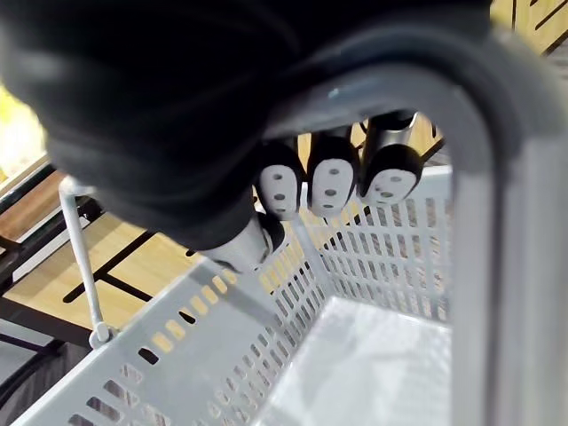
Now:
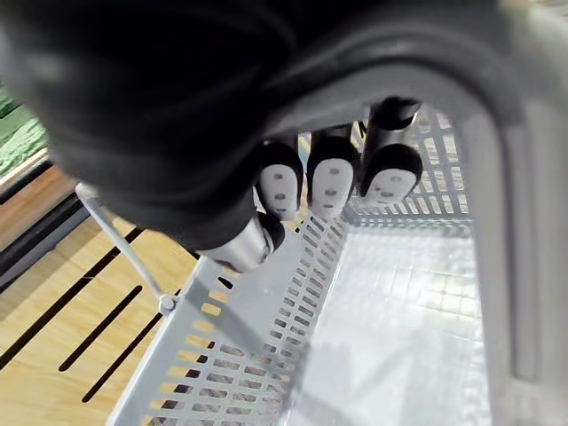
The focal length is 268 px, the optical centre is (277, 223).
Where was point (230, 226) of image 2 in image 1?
on the gripper
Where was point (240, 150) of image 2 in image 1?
on the gripper
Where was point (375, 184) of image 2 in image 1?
on the gripper
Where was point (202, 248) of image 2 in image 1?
on the gripper
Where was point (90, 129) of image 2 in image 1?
on the gripper
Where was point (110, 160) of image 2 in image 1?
on the gripper
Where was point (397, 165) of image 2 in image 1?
on the gripper
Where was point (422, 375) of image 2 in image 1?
out of view
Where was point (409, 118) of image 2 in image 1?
on the gripper
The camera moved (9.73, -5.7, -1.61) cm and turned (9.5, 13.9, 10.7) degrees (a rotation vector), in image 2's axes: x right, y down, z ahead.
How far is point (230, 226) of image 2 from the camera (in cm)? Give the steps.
Same point in image 1: it moves with the camera, so can't triangulate
Depth by eye ~ 8.0 cm
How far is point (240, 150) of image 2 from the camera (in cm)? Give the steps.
Same point in image 1: it moves with the camera, so can't triangulate
Depth by eye ~ 6.4 cm
